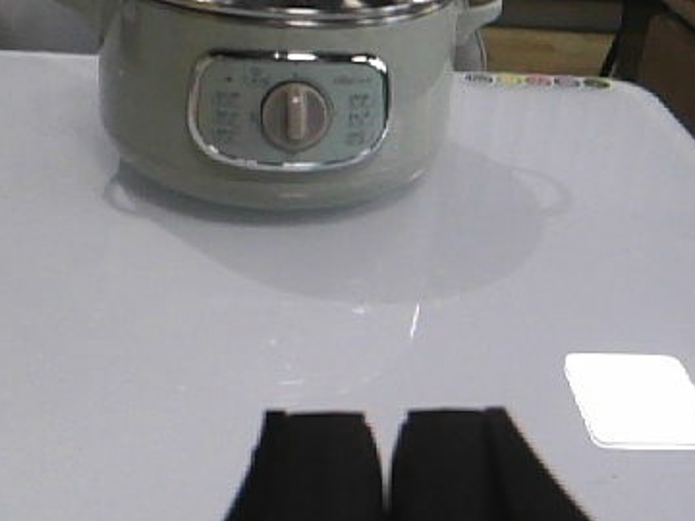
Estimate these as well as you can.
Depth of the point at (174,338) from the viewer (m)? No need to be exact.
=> approx. 0.51 metres
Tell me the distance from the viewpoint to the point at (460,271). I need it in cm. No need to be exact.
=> approx. 59 centimetres
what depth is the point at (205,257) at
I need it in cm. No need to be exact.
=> approx. 58 centimetres
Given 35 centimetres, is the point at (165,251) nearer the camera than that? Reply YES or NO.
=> NO
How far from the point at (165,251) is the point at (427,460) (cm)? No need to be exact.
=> approx. 49 centimetres
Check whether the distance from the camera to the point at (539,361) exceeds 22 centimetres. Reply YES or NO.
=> YES
